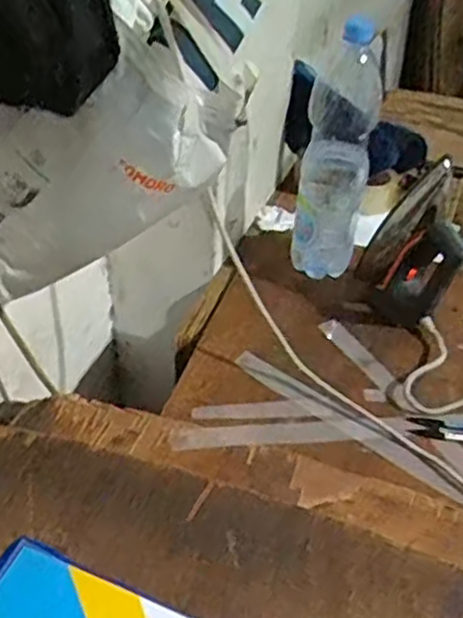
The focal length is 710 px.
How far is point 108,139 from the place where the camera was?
0.547 metres

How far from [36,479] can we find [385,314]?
1.734 ft

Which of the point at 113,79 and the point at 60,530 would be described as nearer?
the point at 113,79

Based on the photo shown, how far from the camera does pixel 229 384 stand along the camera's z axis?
869 mm

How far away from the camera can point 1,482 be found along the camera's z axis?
72.5 cm

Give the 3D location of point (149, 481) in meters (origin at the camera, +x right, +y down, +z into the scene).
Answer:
(-0.086, 0.180, 0.734)

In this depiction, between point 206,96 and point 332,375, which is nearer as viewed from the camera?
point 206,96

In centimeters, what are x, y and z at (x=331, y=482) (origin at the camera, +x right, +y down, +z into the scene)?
(10.8, 18.9, 76.5)

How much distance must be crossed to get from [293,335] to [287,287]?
14.6cm

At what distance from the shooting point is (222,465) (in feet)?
2.496

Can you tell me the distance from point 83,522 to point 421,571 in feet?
1.096

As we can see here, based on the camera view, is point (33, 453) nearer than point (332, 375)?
Yes

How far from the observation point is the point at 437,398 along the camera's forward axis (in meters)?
0.849

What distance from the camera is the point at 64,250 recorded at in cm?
61.9

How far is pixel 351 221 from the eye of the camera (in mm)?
964

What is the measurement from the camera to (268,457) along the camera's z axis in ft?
2.548

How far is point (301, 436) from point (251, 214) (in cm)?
45.1

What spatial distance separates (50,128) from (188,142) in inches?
4.09

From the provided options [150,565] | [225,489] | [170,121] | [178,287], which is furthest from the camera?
[178,287]

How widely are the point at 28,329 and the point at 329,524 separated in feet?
1.619

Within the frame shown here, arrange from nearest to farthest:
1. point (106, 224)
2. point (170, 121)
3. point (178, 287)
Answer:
point (170, 121), point (106, 224), point (178, 287)

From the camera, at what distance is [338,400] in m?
0.840

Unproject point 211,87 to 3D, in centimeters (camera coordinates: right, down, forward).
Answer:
(-1.5, -17.3, 57.2)
